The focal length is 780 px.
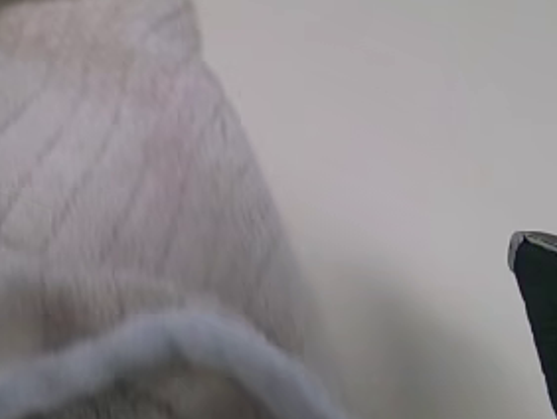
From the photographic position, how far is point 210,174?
7.37 inches

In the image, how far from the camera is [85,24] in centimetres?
21.3

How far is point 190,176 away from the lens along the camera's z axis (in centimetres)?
18.5

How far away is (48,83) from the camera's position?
186 mm

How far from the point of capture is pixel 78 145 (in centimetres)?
17.4

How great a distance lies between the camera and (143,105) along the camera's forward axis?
0.651ft

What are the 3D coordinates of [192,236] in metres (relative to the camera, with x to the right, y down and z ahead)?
(-0.019, 0.006, 0.171)

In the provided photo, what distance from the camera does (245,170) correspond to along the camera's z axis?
193mm

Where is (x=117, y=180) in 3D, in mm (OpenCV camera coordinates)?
(-36, -6, 172)

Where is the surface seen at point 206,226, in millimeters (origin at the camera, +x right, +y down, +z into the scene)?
(-16, 4, 174)

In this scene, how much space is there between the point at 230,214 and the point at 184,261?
0.020 m

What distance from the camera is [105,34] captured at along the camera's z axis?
0.704ft

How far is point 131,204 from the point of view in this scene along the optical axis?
6.67 inches
